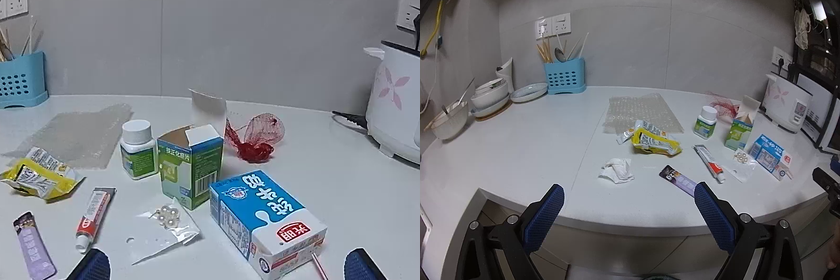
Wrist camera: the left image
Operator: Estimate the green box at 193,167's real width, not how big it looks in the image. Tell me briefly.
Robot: Around 69 millimeters, I'd say.
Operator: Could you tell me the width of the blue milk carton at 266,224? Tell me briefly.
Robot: 73 millimeters
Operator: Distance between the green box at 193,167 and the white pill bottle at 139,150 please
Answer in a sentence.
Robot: It comes to 90 millimeters.
